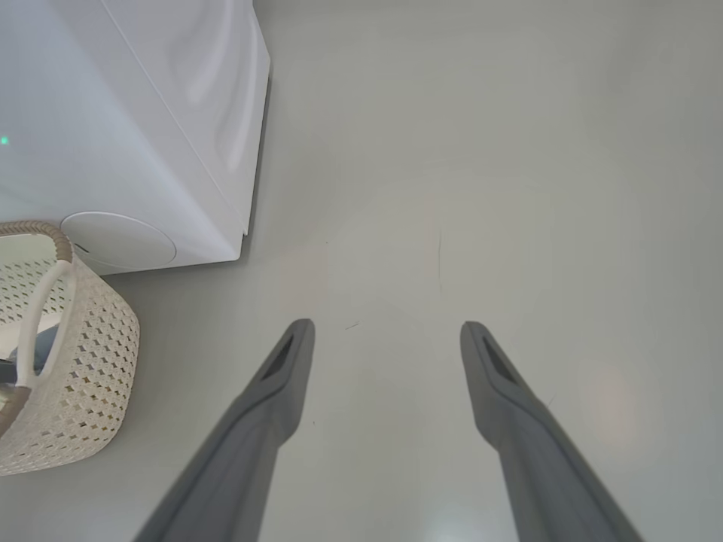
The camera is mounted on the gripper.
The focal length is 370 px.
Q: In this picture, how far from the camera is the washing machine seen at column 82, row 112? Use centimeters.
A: 25.1 cm
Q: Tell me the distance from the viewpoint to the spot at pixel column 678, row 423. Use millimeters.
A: 280 mm
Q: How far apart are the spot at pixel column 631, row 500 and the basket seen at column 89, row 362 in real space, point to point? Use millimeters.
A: 449 mm
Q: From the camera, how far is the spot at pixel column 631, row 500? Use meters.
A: 0.261 m
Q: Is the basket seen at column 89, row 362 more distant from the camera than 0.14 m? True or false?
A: true
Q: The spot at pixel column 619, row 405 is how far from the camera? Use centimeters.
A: 29.5 cm
